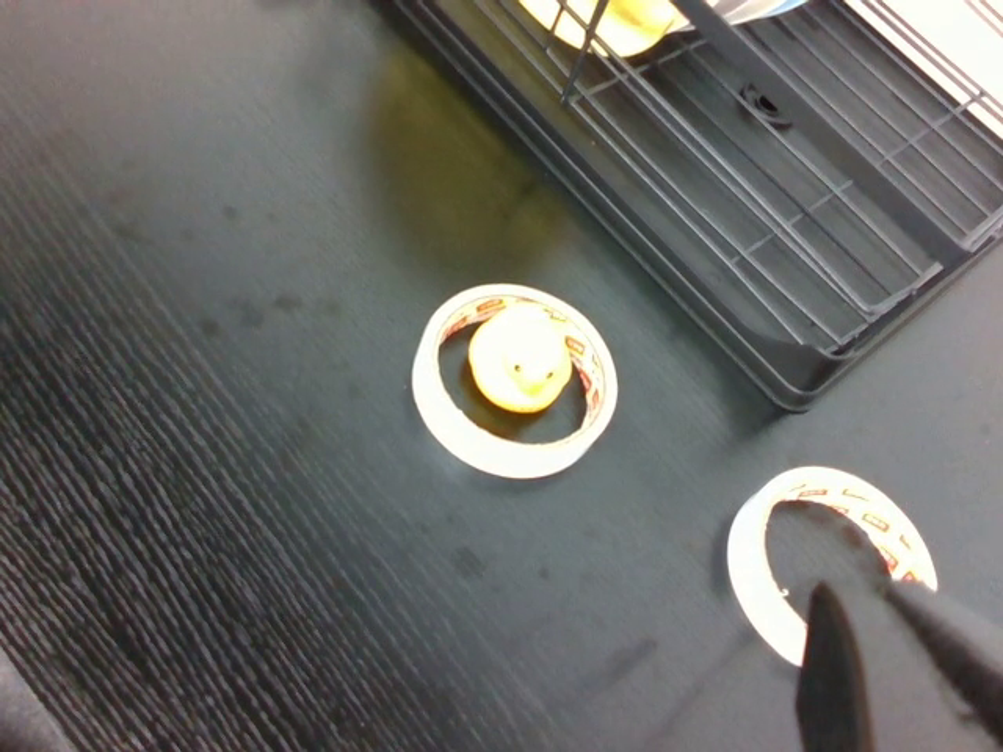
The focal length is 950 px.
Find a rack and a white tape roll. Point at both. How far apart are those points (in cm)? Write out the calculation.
Rack: at (785, 165), depth ≈ 58.3 cm
White tape roll: at (489, 453), depth ≈ 42.0 cm
Gap across the image ≈ 24.4 cm
Depth gap = 58.3 − 42.0 = 16.3 cm
Straight-line distance = √(gap across the image² + depth gap²) = √(24.4² + 16.3²) = 29.3 cm
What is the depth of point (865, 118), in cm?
63.3
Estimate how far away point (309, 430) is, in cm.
41.1
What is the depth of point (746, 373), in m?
0.501
